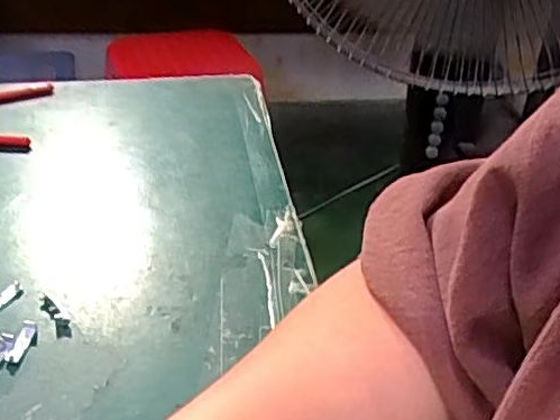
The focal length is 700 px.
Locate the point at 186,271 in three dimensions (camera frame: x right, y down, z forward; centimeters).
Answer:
(-5.8, 3.8, 43.2)

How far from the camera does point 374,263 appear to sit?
1.029 ft

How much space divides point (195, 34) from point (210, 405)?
1.445m

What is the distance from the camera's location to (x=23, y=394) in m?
0.341

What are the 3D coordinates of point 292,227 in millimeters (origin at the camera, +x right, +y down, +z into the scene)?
(8, 12, 480)

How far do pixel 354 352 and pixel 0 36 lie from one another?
6.277 feet

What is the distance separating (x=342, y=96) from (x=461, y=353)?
226.6cm

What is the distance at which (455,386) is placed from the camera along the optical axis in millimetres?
281

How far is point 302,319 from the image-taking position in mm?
304

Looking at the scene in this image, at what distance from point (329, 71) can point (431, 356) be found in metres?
2.137

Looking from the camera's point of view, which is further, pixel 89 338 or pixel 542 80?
pixel 542 80

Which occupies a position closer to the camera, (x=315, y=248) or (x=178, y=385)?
(x=178, y=385)

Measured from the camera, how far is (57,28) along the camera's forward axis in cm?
183.9

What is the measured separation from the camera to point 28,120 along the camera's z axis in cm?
59.0

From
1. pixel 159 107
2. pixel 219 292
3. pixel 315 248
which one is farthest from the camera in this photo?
pixel 315 248

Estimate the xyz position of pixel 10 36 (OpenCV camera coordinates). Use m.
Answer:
(-0.767, -0.494, 1.949)

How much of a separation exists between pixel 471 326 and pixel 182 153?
13.44 inches

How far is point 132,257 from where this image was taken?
435 mm

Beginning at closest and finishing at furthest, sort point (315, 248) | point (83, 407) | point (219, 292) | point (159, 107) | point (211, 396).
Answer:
point (211, 396), point (83, 407), point (219, 292), point (159, 107), point (315, 248)

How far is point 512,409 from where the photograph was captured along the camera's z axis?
23.3cm

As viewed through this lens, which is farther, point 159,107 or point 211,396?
point 159,107

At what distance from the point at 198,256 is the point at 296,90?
2.033 metres

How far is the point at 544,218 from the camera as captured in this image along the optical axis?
9.44 inches
